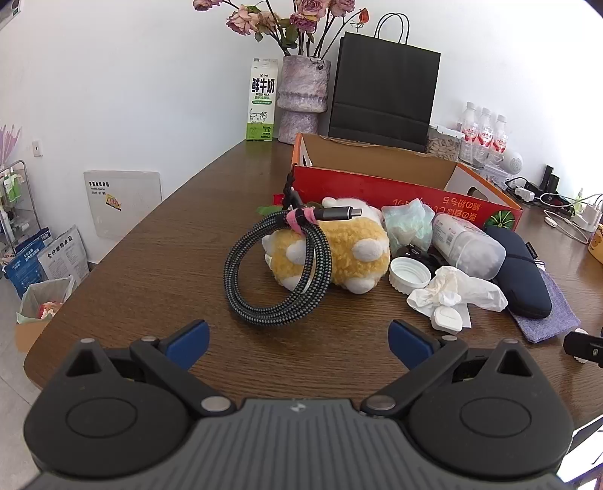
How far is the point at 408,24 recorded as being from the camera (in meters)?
0.520

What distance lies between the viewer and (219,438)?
4.6 cm

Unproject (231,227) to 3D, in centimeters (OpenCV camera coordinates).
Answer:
(-7.6, -2.7, 31.0)

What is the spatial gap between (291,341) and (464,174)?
1.527 ft

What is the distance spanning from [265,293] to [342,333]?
0.071 m

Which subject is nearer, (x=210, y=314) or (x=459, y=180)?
(x=210, y=314)

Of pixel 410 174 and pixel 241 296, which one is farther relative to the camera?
pixel 410 174

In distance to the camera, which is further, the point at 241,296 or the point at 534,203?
the point at 534,203

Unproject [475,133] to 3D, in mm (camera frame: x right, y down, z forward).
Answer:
(515, -348, 653)

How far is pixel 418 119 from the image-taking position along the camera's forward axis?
610 mm

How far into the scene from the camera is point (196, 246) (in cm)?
27.3

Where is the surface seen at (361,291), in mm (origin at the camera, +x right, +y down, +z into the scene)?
(50, 32, 224)

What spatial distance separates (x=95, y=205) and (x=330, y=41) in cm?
110.8

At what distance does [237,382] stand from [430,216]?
23.4 centimetres

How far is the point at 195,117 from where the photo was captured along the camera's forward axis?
775mm

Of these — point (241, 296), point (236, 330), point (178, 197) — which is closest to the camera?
point (236, 330)

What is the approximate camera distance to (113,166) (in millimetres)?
886

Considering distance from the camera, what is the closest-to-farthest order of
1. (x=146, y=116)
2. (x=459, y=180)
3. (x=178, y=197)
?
(x=178, y=197) < (x=459, y=180) < (x=146, y=116)

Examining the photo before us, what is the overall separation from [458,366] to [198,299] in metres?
0.190

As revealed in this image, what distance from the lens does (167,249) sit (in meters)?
0.264

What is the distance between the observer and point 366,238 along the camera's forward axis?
20.9cm

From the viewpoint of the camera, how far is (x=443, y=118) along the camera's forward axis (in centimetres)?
69.2

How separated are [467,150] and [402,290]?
0.598 m
